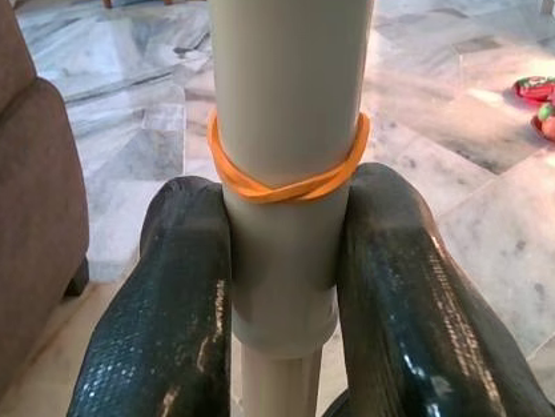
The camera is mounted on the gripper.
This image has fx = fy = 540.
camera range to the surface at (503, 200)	1210mm.
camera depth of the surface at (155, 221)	84mm.
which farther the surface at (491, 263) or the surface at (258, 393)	The surface at (491, 263).
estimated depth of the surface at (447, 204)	1213mm.
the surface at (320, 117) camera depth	70mm.
